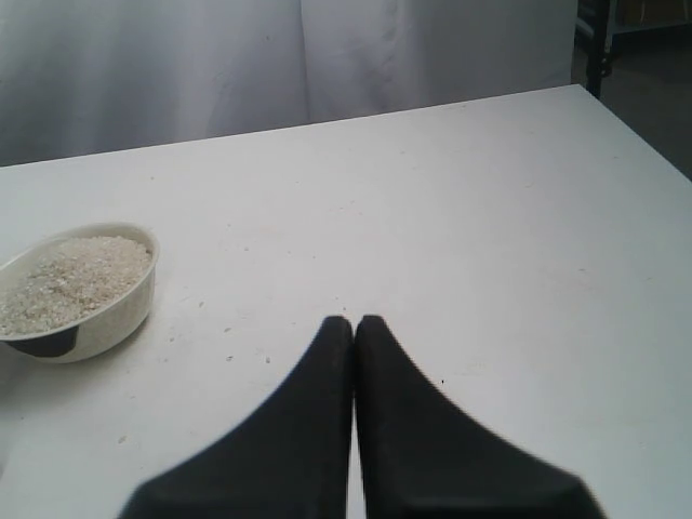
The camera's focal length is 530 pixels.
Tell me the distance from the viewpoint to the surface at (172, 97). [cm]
It's about 87.9 centimetres away.

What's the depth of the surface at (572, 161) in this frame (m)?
0.514 metres, roughly.

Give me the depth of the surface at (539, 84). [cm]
That's 84.5 centimetres.

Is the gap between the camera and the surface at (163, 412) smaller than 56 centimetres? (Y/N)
Y

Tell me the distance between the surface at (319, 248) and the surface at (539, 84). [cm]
Close to 56.7 centimetres.

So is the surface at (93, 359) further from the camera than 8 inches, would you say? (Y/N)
Y

